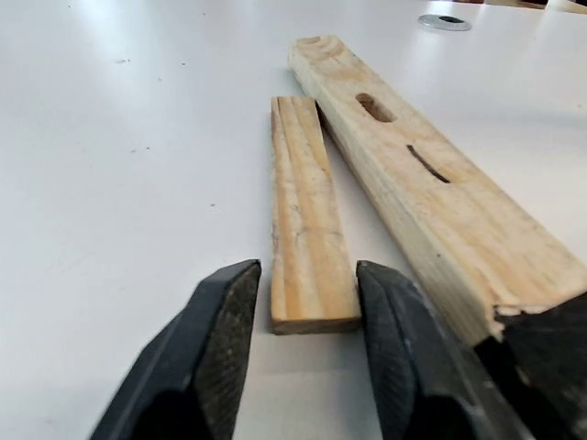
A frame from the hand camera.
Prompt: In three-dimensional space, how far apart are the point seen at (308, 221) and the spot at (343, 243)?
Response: The distance is about 0.016 meters.

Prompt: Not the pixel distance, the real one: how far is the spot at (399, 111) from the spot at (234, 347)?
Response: It's about 0.139 meters.

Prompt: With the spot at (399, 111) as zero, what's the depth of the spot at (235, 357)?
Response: Something like -0.073 meters.

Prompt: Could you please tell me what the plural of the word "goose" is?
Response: The plural of "goose" is "geese".

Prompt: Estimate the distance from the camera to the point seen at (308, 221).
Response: 0.107 meters or so.

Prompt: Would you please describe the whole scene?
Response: Two pieces of pale wood lie on a smooth white surface, with the smaller one on the left. Two black gripper fingers reach in from the bottom on either side of the smaller piece's near end. A round, shiny fitting with a dark opening sits in the surface near the top right.

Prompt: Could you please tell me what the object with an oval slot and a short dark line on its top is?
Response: It is a piece of light-coloured wood.

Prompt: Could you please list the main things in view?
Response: Wooden pieces, black gripper fingers, white surface

